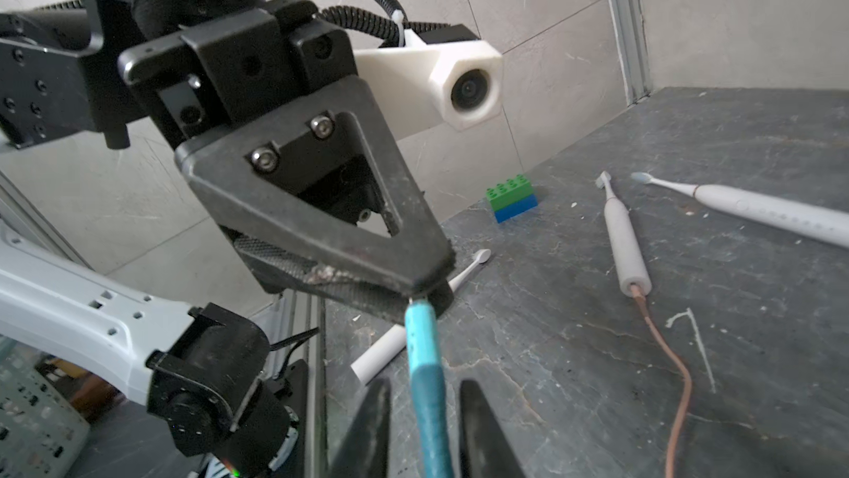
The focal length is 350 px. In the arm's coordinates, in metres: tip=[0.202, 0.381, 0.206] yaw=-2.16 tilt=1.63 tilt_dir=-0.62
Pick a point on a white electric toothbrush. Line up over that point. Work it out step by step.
White electric toothbrush: pixel (788, 218)
Spot straight below the gripper: below the picture
Gap right in the picture ~ 0.260 m
Gap up in the picture ~ 0.203 m
Picture right, in the arm's axes = (cos(yaw), sin(yaw)) = (cos(-2.16), sin(-2.16)) = (-0.556, -0.831)
Picture up, in the arm's axes = (-sin(yaw), cos(yaw)) = (0.831, -0.556)
Move = gap right * picture right + gap up * picture up = 0.260 * (-0.556, -0.831) + 0.203 * (0.831, -0.556) = (0.024, -0.329) m
New position = tip + move = (0.202, 0.381) + (0.024, -0.329) = (0.226, 0.052) m
Length of the move = sqrt(0.024**2 + (-0.329)**2) = 0.330 m
Already lined up (within 0.02 m)? 0.330 >= 0.02, so no
